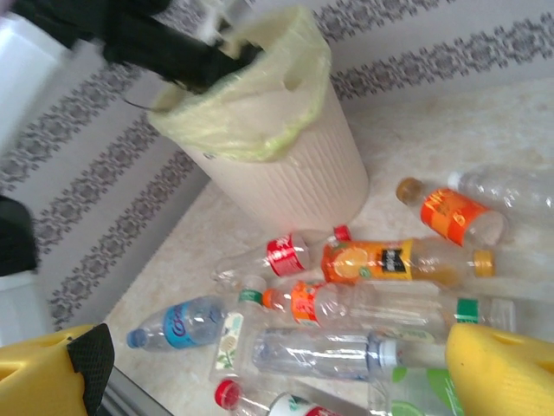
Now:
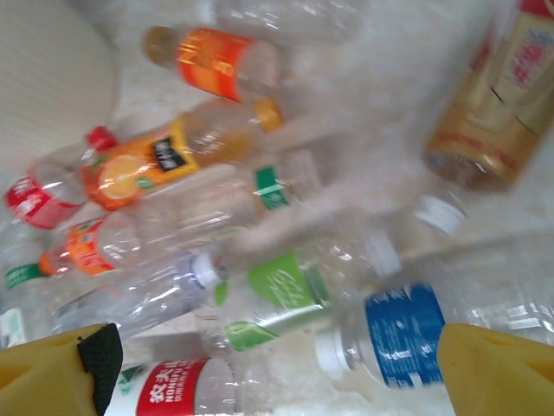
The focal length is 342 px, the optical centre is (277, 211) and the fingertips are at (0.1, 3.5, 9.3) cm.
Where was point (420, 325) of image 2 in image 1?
out of view
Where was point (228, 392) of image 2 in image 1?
out of view
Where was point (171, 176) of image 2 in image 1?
[387, 276]
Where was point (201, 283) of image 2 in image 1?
[380, 362]
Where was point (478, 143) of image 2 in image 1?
out of view
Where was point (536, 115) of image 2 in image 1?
out of view
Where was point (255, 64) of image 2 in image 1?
[485, 225]
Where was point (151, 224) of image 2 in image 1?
[359, 303]
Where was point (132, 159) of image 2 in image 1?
[365, 253]
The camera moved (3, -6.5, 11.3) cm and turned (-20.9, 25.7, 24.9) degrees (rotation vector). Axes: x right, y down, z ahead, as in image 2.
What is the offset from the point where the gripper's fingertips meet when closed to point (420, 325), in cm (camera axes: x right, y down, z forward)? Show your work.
Match in image 1: out of view, so can't triangulate
Depth ≈ 20.6 cm
Right of the camera = (x - centre x) * depth / focal length = (420 - 277) * 20.6 / 342 = 8.6 cm
Down from the camera = (y - centre y) * depth / focal length = (325 - 211) * 20.6 / 342 = 6.9 cm
Offset = (right, down, depth) - fingertips = (8.6, 6.9, 20.6) - (0.1, 3.5, 9.3) = (8.5, 3.4, 11.3) cm
Would closing now pinch that exact spot? no
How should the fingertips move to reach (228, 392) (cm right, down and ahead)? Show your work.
Match in image 1: out of view, so can't triangulate
Depth ≈ 27.3 cm
Right of the camera = (x - centre x) * depth / focal length = (228 - 277) * 27.3 / 342 = -3.9 cm
Down from the camera = (y - centre y) * depth / focal length = (392 - 211) * 27.3 / 342 = 14.4 cm
Offset = (right, down, depth) - fingertips = (-3.9, 14.4, 27.3) - (0.1, 3.5, 9.3) = (-4.0, 10.9, 18.0) cm
Would closing now pinch that exact spot? no
